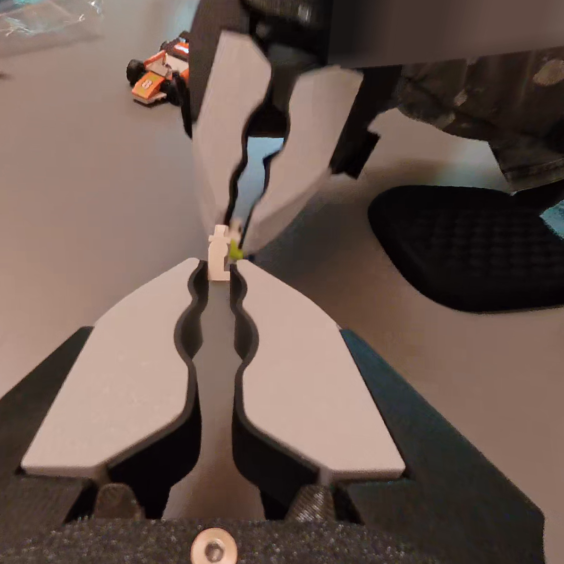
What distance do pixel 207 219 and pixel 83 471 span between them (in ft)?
0.444

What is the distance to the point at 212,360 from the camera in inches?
8.00

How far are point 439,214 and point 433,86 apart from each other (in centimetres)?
10.3

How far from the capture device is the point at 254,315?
0.099 m

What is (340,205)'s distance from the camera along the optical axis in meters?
0.339

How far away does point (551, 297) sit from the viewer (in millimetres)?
335

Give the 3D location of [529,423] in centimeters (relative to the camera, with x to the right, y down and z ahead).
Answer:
(14.5, 8.6, 25.6)

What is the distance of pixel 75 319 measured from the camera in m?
0.188

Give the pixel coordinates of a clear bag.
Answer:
(3,1)

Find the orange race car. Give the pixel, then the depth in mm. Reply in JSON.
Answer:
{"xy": [160, 79], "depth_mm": 345}

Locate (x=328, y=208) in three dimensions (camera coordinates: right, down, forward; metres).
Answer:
(0.035, -0.061, 0.331)

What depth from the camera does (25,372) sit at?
162 millimetres

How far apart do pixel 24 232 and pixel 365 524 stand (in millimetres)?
236

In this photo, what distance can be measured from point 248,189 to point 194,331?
22.9cm

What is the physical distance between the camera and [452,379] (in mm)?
258

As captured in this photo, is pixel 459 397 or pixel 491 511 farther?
pixel 459 397

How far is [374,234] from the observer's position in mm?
329
